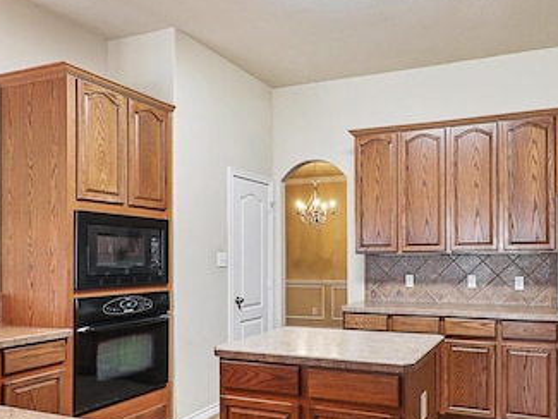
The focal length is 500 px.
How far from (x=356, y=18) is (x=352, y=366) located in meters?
2.58

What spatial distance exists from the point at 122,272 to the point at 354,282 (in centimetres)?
209

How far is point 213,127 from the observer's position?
14.2ft

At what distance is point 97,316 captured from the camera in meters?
3.25

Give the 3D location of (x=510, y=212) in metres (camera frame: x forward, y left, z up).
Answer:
(3.57, -1.77, -0.02)

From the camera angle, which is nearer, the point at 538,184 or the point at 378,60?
the point at 538,184

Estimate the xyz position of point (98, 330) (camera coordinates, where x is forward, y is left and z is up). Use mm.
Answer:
(3234, 1081, -759)

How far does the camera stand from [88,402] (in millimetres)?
3114

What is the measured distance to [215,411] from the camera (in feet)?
13.6

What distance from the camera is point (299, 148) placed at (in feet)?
16.5

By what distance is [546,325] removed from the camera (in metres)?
3.20

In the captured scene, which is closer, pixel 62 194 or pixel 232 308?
pixel 62 194

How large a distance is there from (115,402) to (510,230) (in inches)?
118

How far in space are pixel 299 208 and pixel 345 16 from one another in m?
4.50

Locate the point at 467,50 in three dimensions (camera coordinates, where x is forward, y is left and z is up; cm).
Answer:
(402, -157, 130)

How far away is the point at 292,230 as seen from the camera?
8106mm

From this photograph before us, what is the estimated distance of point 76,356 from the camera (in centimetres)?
309

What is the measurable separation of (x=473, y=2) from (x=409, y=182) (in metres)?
1.40

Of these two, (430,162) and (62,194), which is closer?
(62,194)

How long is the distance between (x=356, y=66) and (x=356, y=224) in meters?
1.43

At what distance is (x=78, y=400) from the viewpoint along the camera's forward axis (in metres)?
3.06
